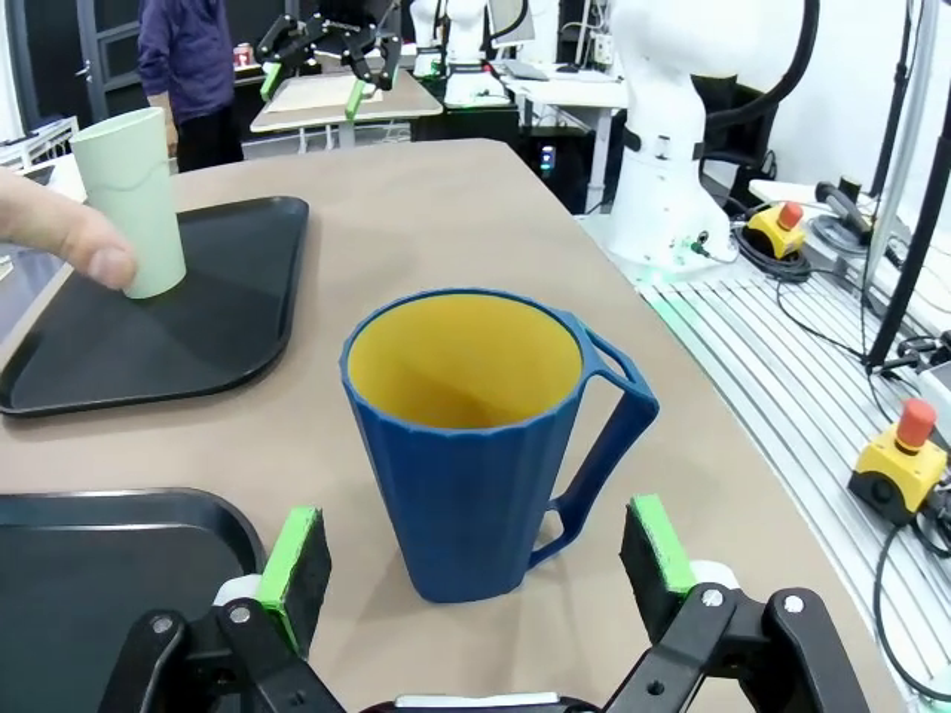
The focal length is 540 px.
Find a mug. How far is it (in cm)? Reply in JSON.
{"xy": [483, 437], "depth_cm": 13.9}
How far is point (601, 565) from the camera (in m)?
0.232
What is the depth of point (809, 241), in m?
0.799
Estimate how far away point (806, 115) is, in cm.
232.8
